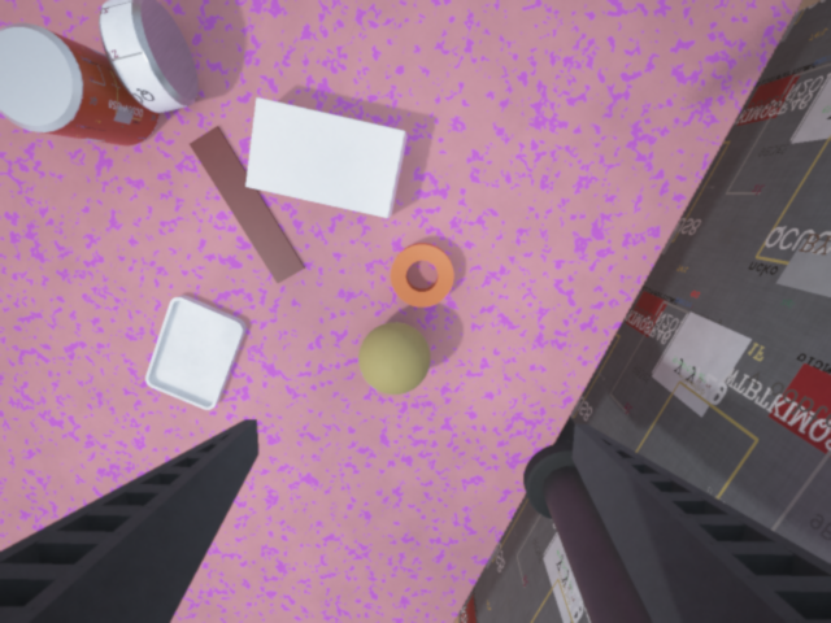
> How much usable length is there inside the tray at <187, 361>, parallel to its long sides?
104 mm
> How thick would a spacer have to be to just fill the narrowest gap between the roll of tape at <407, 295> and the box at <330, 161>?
34 mm
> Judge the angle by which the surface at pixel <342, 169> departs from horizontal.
0 deg
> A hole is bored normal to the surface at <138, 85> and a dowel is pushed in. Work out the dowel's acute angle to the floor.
47 deg
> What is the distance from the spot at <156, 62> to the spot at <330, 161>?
150 mm
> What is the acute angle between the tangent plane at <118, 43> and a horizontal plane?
2 deg
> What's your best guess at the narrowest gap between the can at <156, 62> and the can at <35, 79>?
9 mm
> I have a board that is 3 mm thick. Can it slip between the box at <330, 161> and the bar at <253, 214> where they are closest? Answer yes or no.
yes
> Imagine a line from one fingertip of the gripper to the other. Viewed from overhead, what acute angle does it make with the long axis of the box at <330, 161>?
12 deg
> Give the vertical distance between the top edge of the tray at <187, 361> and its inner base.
8 mm
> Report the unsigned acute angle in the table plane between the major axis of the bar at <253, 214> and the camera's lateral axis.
61 deg
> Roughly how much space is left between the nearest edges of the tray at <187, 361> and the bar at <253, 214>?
58 mm
